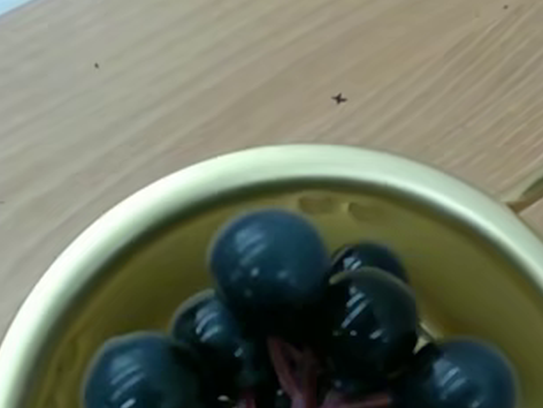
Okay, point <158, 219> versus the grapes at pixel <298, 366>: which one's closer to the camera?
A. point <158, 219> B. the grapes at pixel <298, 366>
B

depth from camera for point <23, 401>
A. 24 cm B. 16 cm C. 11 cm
B

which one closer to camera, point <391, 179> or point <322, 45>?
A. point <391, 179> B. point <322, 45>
A

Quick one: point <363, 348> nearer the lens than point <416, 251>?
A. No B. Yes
B

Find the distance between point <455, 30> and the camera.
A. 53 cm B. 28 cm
B

